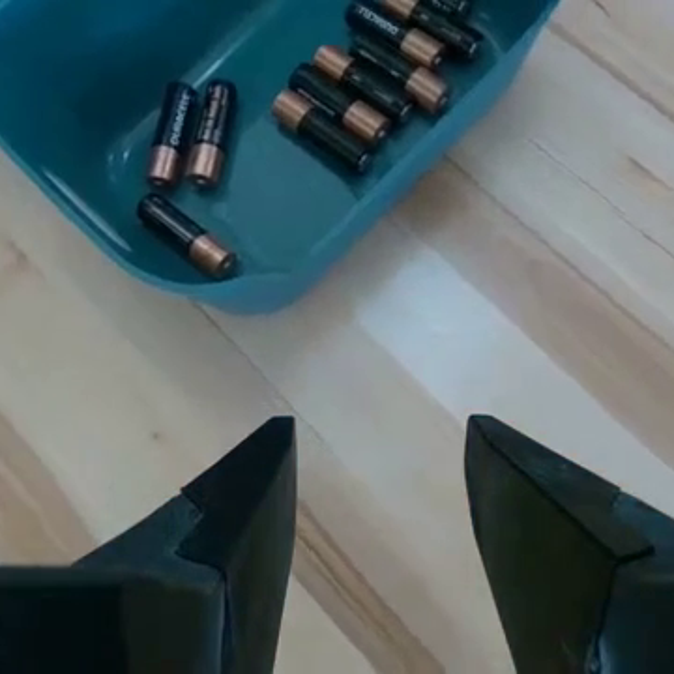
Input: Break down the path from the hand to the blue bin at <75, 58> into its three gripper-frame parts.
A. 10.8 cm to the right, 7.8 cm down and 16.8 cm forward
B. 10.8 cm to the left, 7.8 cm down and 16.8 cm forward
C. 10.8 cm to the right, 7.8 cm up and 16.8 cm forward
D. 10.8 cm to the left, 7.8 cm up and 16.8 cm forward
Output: D
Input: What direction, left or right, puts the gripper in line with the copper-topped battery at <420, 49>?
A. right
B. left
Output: A
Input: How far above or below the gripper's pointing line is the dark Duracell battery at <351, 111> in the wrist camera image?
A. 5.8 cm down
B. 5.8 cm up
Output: B
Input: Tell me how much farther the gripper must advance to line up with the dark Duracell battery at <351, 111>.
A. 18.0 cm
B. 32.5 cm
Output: A
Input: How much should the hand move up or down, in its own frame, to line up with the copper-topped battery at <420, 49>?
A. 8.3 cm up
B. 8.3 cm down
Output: A
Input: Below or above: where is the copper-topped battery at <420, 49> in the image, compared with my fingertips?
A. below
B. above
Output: B
